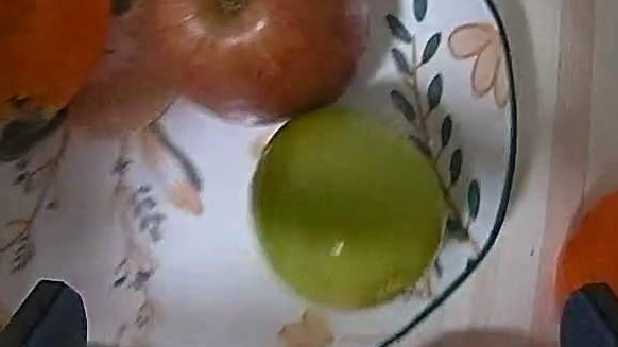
(1) In the picture, is moving to the floral plate @ [459, 28] from the centre a move towards or away from the left edge?
Solution: away from
(2) If the camera had to face away from the floral plate @ [459, 28], which way would it rotate, right or left?
Solution: left
(3) With y measured upward from the image's bottom edge, which of the red apple @ [259, 17] or the green apple @ [347, 208] comes first when sorting by y ascending?
Solution: the green apple
